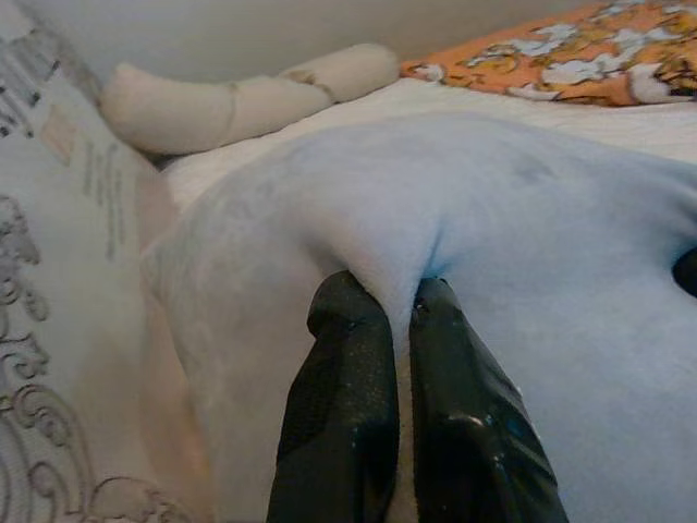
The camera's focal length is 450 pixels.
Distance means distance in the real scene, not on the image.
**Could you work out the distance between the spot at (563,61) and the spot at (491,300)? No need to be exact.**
1187 mm

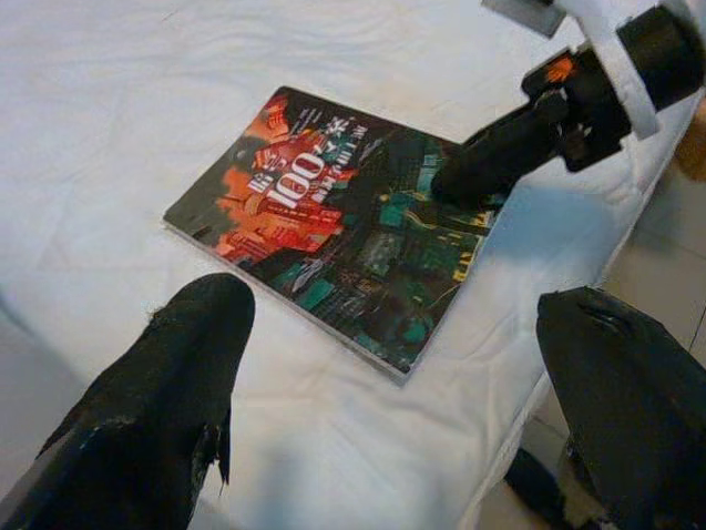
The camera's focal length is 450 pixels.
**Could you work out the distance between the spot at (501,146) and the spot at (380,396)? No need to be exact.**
162 mm

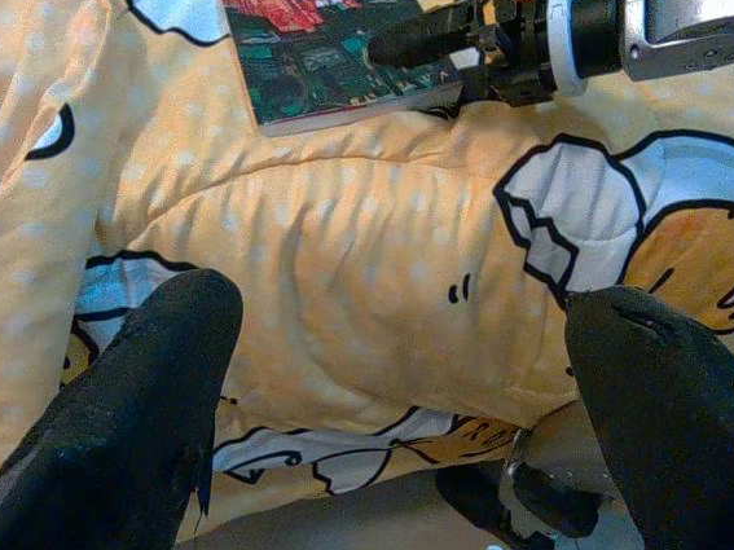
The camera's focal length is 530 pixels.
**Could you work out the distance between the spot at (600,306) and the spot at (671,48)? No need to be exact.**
235 mm

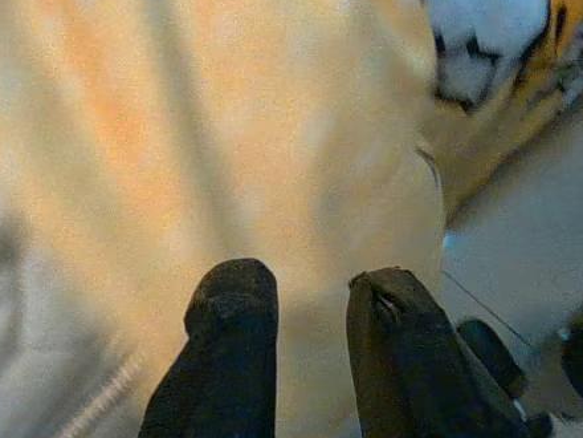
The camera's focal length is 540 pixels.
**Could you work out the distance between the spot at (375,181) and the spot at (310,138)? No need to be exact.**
39 mm

